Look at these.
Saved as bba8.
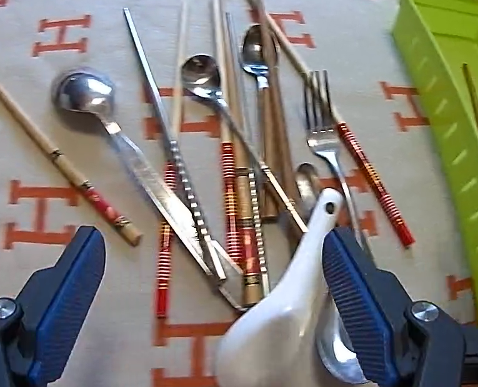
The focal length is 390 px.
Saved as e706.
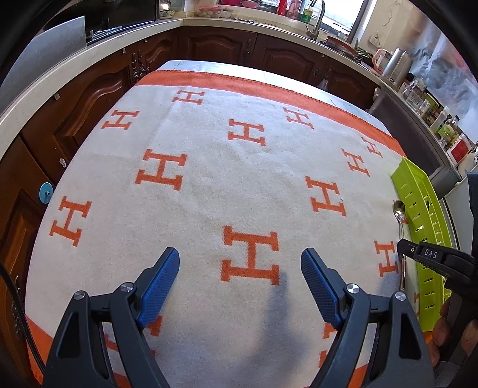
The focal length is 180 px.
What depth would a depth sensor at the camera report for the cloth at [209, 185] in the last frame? Somewhere near 166 millimetres.
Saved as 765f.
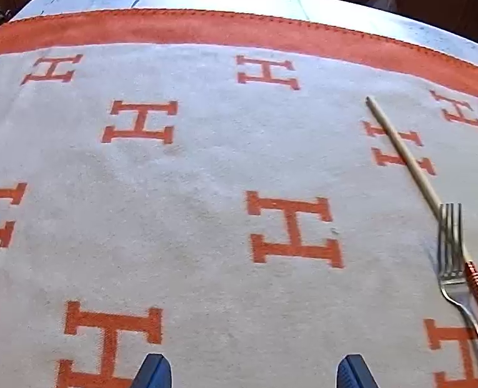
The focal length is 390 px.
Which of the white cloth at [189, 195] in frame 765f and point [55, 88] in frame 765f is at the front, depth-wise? Looks like the white cloth at [189, 195] in frame 765f.
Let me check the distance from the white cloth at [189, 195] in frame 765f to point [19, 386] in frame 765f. Close to 130 millimetres.
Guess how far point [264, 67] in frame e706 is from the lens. About 712 millimetres from the camera.
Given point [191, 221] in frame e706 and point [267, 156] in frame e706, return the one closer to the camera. Point [191, 221] in frame e706 is closer to the camera.
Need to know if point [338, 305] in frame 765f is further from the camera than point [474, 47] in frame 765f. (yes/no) no
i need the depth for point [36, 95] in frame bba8 It's roughly 236 millimetres from the lens.
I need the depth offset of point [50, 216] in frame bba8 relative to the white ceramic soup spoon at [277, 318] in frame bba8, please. My estimate is 31 millimetres.
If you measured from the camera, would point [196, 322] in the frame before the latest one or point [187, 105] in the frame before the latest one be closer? I'd say point [196, 322] in the frame before the latest one.
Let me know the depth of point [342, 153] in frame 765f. 242 millimetres, roughly.
